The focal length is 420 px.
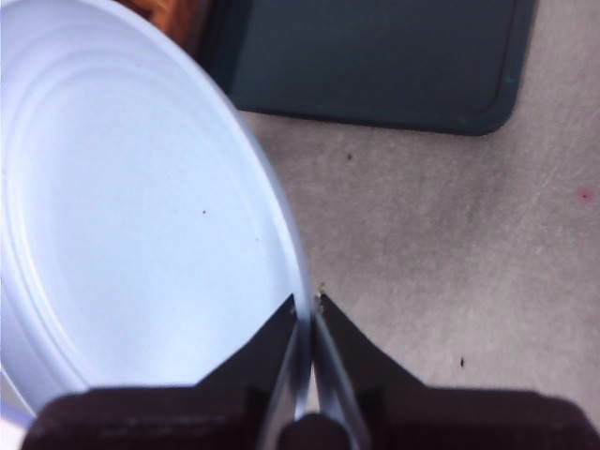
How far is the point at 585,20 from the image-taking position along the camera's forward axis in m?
0.289

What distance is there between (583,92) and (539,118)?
0.104 ft

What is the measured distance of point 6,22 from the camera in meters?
0.158

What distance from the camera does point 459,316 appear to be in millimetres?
286

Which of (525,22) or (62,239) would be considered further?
(525,22)

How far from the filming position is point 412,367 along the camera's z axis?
290 mm

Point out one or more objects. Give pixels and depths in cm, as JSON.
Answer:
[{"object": "blue plate", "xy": [132, 207], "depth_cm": 17.4}, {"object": "black tray", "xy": [375, 61], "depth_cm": 32.9}]

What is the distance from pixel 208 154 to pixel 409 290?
0.655 feet

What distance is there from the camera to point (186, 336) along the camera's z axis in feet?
0.585

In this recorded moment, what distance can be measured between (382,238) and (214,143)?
19.3 cm

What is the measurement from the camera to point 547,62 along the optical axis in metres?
0.293

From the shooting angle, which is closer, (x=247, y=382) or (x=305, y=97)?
(x=247, y=382)

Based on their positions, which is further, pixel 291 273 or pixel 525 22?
pixel 525 22

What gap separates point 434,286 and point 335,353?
218 millimetres

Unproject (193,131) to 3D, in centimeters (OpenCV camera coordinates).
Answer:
(-3.9, -3.2, 14.5)

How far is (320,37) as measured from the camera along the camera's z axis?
348 millimetres

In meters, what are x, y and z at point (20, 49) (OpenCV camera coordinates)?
(-0.111, -0.068, 0.164)

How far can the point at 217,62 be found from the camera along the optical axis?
1.234ft
